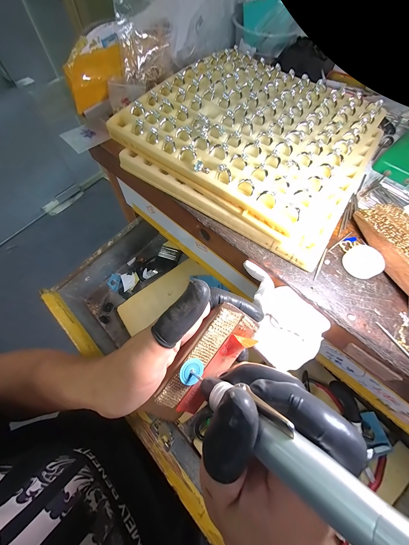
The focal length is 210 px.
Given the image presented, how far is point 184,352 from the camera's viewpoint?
179 mm

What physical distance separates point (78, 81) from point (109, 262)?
0.979 feet

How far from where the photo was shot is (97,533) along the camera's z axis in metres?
0.193

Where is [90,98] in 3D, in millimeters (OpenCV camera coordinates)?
(-157, -239, 285)

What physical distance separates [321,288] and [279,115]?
21.9cm

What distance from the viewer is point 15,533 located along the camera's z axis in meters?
0.153

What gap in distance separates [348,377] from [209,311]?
225 mm

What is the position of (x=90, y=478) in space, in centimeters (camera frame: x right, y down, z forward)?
(-12.0, 21.8, 21.9)

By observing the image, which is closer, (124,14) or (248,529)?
(248,529)

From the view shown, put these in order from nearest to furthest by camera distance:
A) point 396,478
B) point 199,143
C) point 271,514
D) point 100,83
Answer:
point 271,514 → point 199,143 → point 100,83 → point 396,478

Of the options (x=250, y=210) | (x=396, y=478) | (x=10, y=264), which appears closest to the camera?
(x=250, y=210)

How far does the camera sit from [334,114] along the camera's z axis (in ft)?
0.855

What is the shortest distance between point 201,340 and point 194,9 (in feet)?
1.520

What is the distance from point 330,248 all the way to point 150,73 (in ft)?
1.122

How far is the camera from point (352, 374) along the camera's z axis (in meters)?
0.253

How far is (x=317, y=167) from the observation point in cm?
22.3

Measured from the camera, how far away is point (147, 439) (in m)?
0.302

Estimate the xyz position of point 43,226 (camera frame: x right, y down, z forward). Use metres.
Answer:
(-1.047, -0.302, 1.349)

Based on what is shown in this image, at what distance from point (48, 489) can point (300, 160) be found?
0.404 meters

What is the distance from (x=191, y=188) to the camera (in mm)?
232

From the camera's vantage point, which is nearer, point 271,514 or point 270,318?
point 271,514

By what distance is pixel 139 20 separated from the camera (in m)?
0.264

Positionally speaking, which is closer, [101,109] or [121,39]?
[121,39]
